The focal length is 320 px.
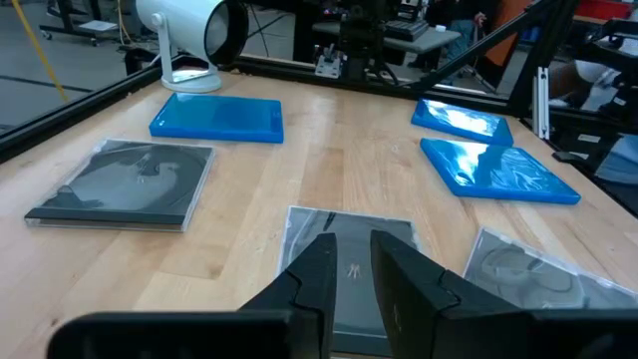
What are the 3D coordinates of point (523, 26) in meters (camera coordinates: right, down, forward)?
(0.413, -0.320, 0.651)

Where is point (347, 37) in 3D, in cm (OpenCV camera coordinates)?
(5.2, -29.5, 65.2)

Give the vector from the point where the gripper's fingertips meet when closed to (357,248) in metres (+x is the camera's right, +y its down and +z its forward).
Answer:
(0.022, 0.039, 0.178)

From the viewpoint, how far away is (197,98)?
1.715 ft

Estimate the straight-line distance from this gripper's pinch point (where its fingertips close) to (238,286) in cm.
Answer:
15.9

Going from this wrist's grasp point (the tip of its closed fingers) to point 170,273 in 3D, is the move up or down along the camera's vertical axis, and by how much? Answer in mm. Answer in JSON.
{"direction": "down", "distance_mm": 49}

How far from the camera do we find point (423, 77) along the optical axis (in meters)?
0.717

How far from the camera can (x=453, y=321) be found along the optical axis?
0.054m

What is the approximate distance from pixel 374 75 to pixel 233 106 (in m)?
0.351

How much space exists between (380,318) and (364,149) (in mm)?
286

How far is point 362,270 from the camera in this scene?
0.870ft

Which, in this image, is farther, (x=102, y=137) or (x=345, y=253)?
(x=102, y=137)

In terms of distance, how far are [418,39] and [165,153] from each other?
93.3cm

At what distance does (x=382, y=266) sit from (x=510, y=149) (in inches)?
20.07

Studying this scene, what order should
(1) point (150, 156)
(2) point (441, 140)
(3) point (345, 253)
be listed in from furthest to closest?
(2) point (441, 140) > (1) point (150, 156) > (3) point (345, 253)

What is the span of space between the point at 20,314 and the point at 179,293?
0.092 meters

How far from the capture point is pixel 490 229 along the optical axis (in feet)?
1.122

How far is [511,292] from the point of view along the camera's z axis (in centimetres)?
26.7

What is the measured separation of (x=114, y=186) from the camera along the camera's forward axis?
0.313m

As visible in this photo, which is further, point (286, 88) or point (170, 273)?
point (286, 88)

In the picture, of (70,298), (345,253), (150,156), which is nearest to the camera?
(70,298)

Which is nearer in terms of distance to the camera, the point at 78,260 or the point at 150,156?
the point at 78,260

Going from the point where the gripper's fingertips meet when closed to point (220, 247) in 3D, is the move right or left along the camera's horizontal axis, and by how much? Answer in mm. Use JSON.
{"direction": "left", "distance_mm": 95}

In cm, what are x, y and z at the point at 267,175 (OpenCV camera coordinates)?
(-6.3, -0.9, 37.4)

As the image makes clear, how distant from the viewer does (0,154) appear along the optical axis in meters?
0.333

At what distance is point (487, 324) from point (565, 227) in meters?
0.413

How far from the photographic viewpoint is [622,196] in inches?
17.74
